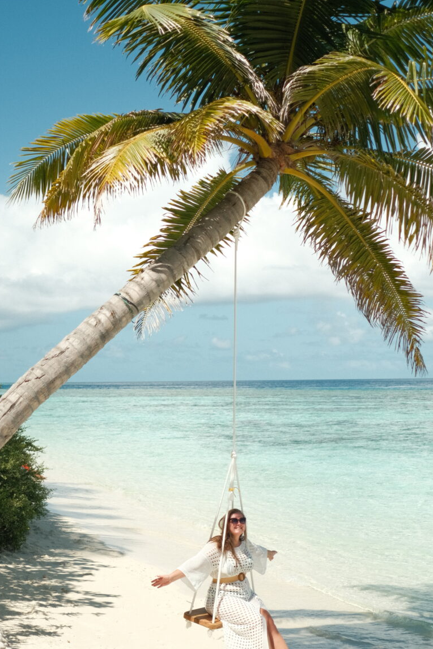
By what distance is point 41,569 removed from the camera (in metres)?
7.47

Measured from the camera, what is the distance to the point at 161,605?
665cm

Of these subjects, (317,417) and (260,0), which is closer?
(260,0)

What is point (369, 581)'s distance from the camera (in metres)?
8.28

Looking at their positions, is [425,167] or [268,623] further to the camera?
[425,167]

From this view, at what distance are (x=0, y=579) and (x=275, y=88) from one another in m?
5.05

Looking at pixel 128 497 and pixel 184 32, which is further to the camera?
pixel 128 497

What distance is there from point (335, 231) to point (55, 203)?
8.12 feet

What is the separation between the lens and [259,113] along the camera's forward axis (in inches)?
191

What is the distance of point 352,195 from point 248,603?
3.32 meters

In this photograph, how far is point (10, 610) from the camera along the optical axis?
5.98m

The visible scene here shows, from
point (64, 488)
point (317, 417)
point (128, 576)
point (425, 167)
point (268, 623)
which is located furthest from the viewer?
point (317, 417)

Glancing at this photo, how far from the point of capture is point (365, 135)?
19.1ft

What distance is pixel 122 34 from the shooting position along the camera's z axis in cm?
567

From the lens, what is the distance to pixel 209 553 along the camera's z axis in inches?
202

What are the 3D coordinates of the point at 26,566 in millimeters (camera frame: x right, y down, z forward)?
(-1910, 2438, 7433)

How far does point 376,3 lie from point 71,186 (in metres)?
2.94

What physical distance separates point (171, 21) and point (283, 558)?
6.91m

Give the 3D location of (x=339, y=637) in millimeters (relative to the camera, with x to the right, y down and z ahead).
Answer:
(1083, 2740, 6340)

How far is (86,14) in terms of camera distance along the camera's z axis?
6.00m

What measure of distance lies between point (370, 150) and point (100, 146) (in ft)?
7.12

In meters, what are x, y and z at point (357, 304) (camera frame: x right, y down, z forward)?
(1.35, -0.19, 6.80)

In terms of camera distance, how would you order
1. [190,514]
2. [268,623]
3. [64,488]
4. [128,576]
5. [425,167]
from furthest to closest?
[64,488], [190,514], [128,576], [425,167], [268,623]
